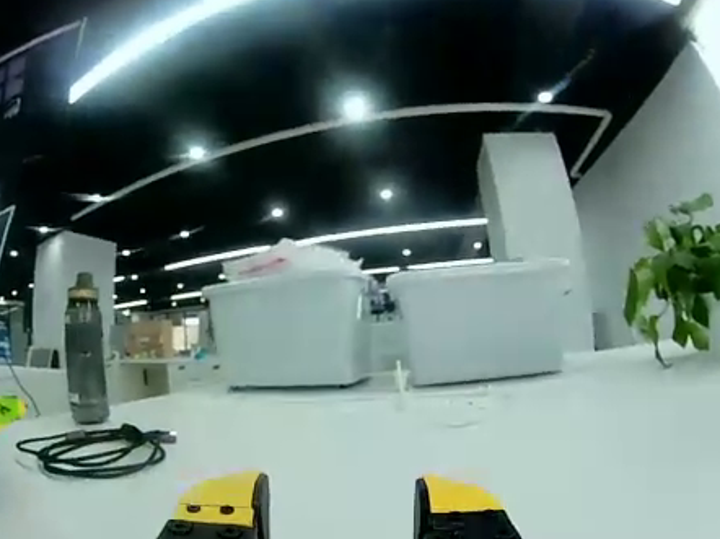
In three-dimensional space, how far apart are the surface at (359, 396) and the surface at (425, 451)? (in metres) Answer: 0.377 m
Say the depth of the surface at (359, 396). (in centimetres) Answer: 65.4 cm
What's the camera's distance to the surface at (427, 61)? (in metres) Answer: 2.425 m
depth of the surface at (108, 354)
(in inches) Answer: 131.4 in
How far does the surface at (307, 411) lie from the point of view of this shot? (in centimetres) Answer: 53.5 cm
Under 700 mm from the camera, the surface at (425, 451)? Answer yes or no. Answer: Yes
